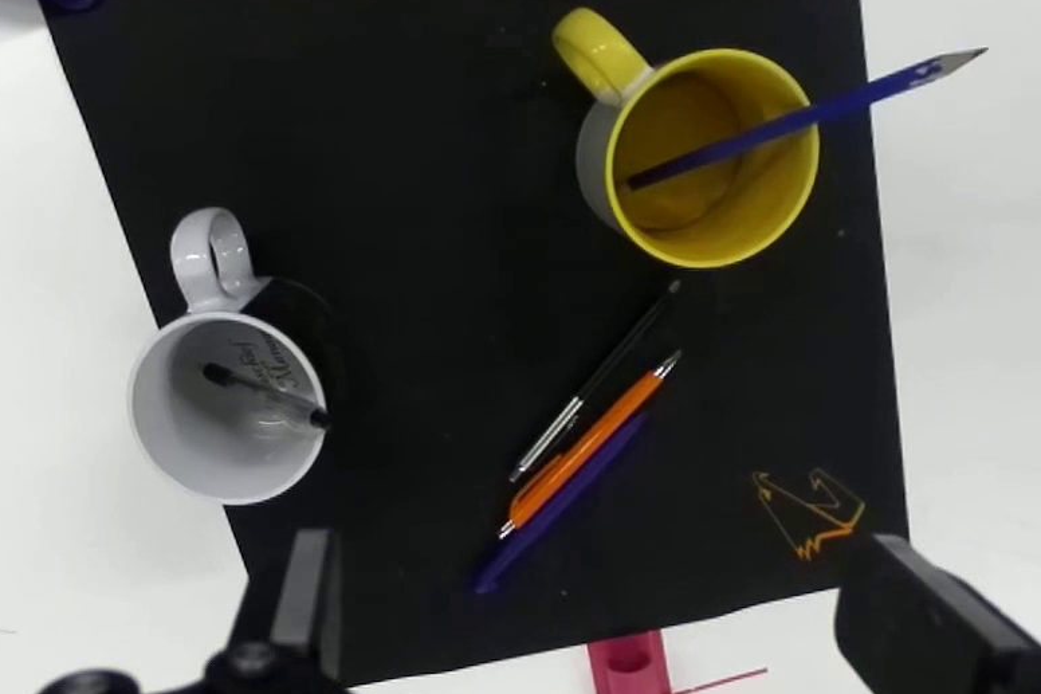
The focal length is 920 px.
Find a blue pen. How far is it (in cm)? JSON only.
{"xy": [530, 532], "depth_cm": 50.9}
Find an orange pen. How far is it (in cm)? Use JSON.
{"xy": [548, 482], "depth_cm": 49.8}
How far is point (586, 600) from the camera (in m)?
0.533
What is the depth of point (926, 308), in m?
0.469
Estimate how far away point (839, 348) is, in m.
0.477
